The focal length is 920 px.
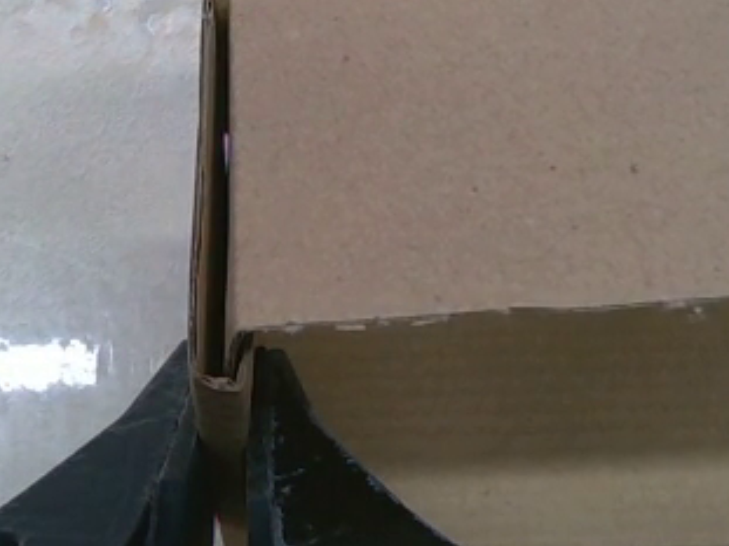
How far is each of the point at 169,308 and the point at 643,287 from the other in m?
0.117

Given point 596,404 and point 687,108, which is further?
point 596,404

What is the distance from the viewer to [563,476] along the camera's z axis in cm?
18.2

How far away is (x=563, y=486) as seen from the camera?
0.596 ft

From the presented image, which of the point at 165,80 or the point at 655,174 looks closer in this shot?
the point at 655,174

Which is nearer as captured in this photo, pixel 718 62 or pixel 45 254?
pixel 718 62

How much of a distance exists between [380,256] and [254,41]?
0.032 metres

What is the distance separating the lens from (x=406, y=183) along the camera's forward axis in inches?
3.69

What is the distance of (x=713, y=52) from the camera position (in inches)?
4.17

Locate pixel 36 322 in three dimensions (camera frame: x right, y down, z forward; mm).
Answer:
(-67, 10, 182)

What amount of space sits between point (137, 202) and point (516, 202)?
4.54 inches

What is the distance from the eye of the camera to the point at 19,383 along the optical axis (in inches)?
7.04

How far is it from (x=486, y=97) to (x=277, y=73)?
0.023 metres

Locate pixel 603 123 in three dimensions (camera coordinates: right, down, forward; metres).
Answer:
(0.025, -0.016, 0.099)

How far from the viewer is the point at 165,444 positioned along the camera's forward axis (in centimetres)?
10.2

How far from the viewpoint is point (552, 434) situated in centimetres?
18.0

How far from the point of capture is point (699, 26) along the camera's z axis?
0.108 metres

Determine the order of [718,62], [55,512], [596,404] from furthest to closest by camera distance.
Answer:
[596,404], [718,62], [55,512]

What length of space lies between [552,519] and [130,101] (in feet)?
0.399

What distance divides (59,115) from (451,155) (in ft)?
0.405

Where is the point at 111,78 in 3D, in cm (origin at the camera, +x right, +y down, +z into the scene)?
(-5.6, -4.3, 19.5)

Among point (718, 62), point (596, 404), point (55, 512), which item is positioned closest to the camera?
point (55, 512)

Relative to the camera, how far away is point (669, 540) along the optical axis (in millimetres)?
183
